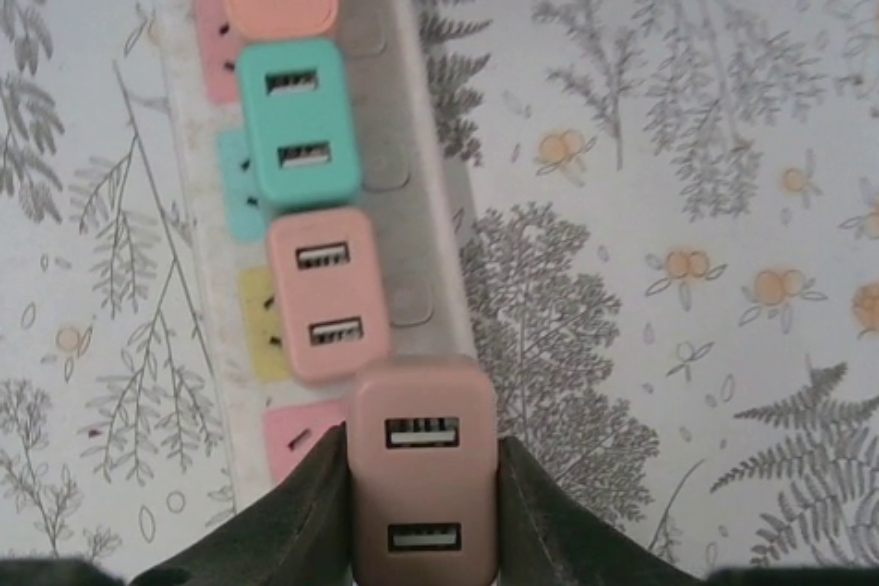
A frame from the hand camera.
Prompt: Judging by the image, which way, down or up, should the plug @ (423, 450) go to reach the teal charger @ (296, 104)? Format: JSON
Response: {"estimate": "up"}

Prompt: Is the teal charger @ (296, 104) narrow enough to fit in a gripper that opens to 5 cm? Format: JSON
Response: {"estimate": true}

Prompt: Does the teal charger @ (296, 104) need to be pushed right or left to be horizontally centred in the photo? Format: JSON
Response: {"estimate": "right"}

